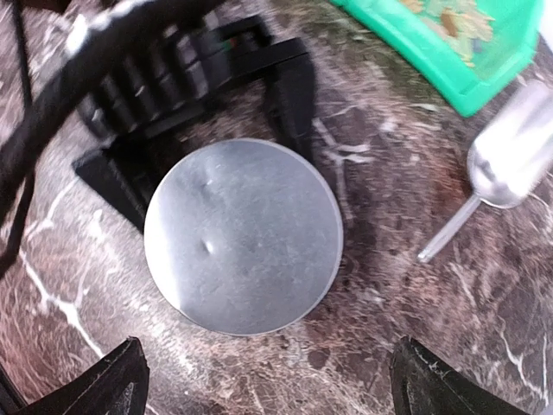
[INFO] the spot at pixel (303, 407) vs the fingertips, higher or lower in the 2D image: Lower.
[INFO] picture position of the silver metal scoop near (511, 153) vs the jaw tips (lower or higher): Higher.
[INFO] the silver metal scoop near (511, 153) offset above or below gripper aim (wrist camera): 5cm up.
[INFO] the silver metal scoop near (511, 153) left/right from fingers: 18cm to the right.
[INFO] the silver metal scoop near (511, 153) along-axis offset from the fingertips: 10cm.
